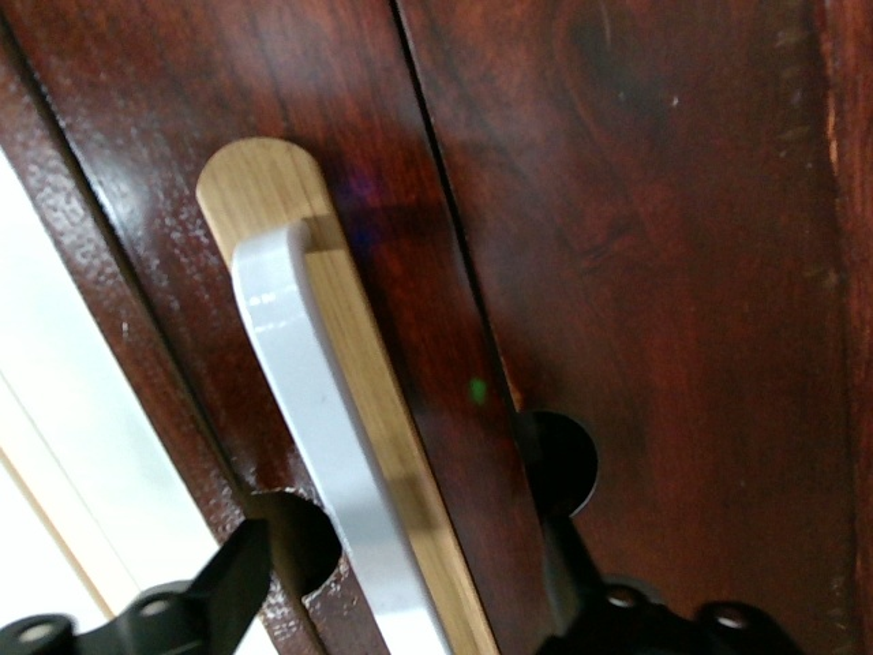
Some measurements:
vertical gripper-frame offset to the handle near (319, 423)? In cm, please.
4.1 centimetres up relative to the gripper axis.
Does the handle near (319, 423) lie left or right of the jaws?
That's left.
